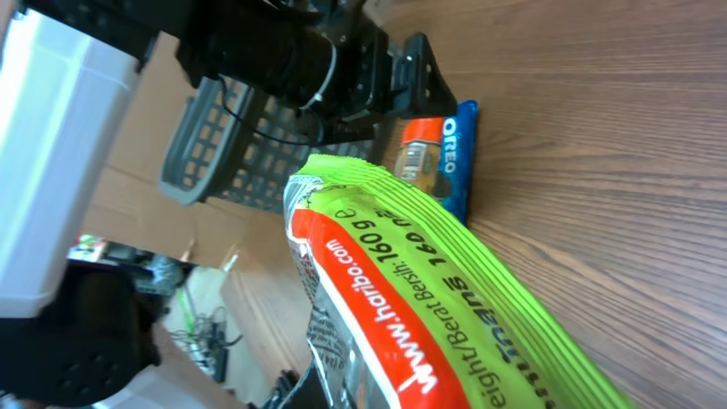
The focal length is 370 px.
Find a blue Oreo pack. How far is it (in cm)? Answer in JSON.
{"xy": [460, 125], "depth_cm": 51.0}
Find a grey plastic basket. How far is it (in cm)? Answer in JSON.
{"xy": [225, 164], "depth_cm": 44.5}
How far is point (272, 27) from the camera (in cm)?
23.7
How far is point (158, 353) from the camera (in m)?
0.300
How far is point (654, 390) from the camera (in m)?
0.302
